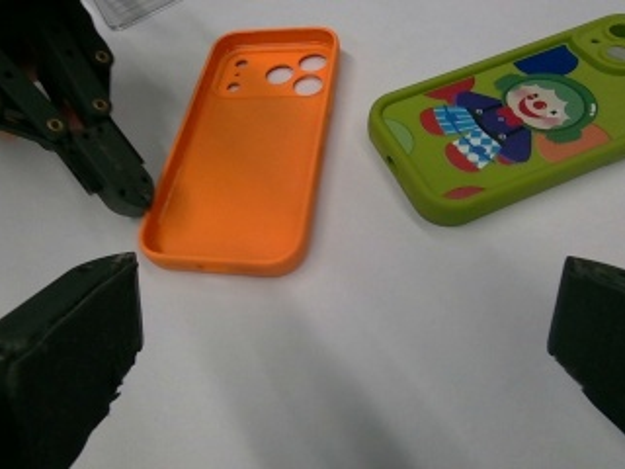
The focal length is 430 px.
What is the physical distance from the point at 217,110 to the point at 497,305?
17.2 centimetres

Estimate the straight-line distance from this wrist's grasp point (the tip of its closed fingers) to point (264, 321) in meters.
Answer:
0.066

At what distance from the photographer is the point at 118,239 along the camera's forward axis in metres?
0.200

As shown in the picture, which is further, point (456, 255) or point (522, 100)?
point (522, 100)

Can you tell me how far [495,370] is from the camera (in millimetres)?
147

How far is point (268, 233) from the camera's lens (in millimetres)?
187

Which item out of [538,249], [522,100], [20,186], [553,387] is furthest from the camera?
[20,186]

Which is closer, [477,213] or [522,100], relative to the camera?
[477,213]

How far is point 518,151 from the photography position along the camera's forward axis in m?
0.182

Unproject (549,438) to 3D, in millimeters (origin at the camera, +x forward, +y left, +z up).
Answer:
(134, -75, -64)

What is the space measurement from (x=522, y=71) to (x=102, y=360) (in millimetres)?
220

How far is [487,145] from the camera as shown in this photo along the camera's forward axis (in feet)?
0.609

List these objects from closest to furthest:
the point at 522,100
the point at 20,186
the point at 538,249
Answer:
1. the point at 538,249
2. the point at 522,100
3. the point at 20,186

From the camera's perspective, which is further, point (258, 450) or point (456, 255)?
point (456, 255)

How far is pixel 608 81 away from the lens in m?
0.196

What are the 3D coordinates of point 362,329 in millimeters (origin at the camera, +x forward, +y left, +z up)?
(161, -19, -36)

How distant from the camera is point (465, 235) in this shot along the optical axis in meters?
0.176

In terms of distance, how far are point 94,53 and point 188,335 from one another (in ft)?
0.432

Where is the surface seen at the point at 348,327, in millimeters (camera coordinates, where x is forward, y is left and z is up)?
(162, -14, -35)

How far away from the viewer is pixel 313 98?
228 mm

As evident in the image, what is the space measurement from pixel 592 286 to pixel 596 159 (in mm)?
122

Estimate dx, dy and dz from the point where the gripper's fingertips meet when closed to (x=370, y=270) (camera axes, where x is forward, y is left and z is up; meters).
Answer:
(0.061, -0.017, -0.006)

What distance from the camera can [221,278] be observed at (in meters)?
0.181

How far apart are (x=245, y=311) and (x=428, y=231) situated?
8.3cm

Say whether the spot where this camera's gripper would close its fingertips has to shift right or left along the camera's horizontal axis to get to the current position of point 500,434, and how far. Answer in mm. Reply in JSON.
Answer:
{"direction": "right", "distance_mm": 54}

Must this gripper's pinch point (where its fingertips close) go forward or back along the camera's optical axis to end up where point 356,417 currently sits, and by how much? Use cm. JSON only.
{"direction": "forward", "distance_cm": 3.3}

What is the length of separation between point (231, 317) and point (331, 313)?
4.1cm
